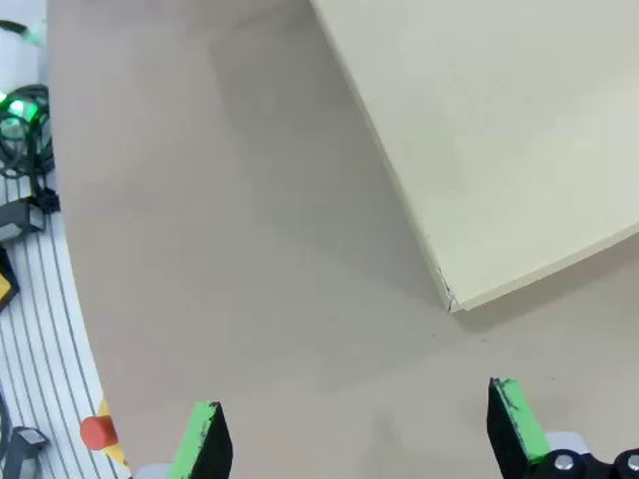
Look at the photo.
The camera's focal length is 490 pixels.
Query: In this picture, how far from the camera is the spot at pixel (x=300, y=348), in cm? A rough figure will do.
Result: 39 cm.
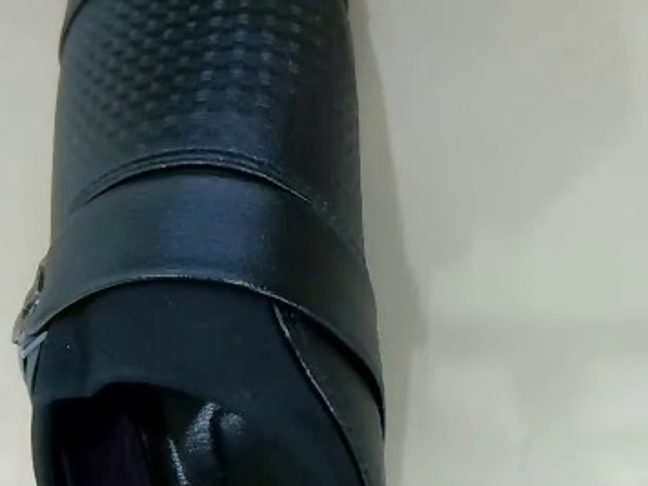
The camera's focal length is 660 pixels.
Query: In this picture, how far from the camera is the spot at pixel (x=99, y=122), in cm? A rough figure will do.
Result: 13 cm.
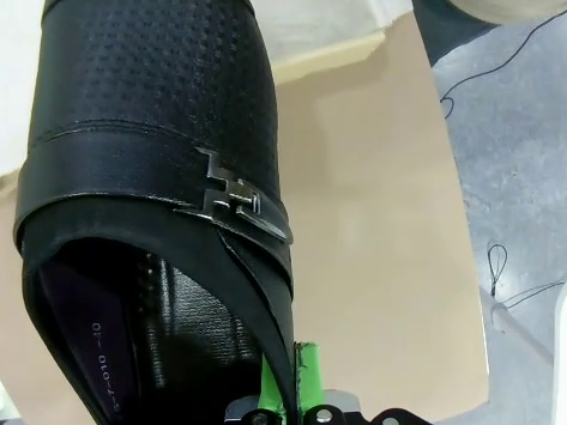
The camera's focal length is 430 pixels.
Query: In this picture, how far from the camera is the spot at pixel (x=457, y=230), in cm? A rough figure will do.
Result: 41 cm.
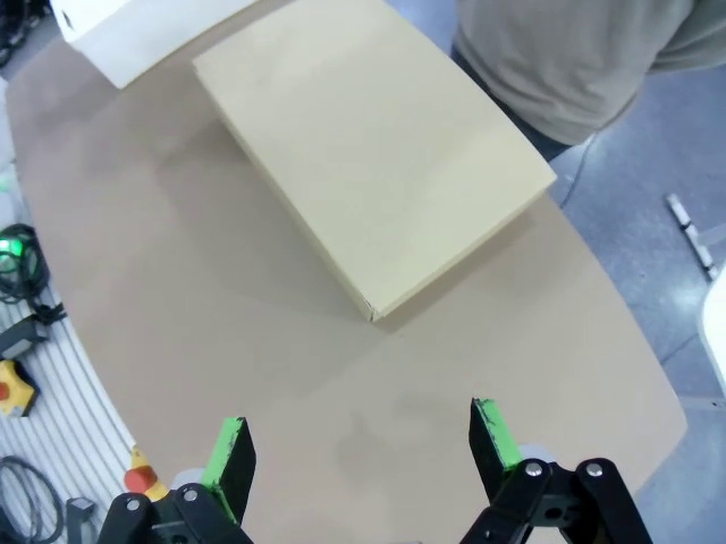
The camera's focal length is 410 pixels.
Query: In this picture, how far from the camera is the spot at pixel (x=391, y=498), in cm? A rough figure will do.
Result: 42 cm.
